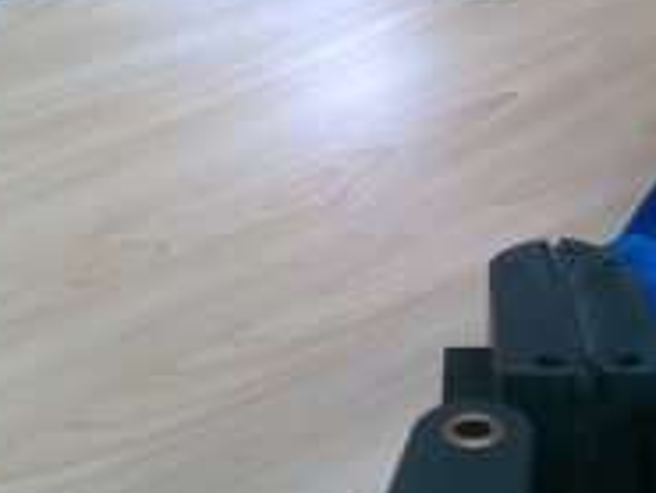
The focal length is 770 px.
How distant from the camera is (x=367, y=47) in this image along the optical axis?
0.38m

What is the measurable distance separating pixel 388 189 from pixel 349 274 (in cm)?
4.7

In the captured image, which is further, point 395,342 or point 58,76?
point 58,76

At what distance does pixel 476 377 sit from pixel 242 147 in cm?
25.1

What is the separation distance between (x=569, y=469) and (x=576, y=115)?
29.3 cm

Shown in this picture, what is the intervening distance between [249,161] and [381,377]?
116mm

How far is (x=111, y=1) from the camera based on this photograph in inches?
15.88

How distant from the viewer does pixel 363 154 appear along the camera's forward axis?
12.88 inches

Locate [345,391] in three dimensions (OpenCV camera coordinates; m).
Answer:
(0.007, 0.047, 0.250)

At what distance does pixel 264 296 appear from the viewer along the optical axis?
0.910ft

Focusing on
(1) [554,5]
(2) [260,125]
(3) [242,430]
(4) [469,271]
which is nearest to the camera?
(3) [242,430]

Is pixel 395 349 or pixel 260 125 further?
pixel 260 125

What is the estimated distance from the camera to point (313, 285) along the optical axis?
0.28 metres

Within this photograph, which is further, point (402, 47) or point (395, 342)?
point (402, 47)

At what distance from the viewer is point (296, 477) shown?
232 millimetres

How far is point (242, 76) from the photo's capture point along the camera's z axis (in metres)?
0.36

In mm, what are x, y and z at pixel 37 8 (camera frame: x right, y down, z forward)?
(-134, -112, 397)

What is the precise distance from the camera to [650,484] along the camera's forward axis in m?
0.07

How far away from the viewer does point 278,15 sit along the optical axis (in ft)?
1.30

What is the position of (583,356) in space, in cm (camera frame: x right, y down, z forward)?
(2.8, 1.2, 8.1)

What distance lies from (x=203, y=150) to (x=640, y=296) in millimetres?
256

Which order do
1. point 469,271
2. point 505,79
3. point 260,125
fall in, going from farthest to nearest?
point 505,79 > point 260,125 > point 469,271

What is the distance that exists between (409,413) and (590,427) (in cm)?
17.0
